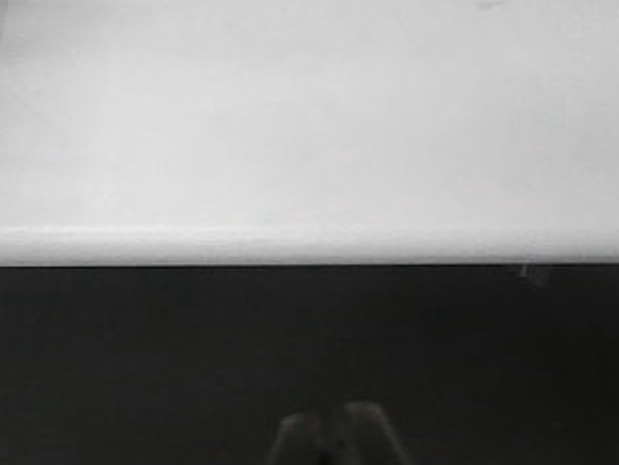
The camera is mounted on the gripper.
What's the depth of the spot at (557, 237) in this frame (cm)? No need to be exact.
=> 41
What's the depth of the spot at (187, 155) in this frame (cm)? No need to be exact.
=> 42
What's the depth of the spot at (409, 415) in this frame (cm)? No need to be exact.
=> 112
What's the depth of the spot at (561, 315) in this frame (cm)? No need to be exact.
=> 118
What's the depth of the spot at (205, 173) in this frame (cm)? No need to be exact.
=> 41
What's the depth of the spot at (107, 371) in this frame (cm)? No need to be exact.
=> 112
